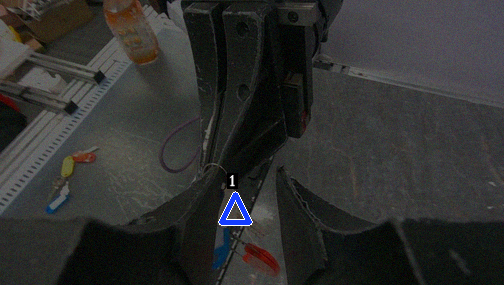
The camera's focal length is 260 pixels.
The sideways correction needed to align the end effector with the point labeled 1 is 9 mm to the left.
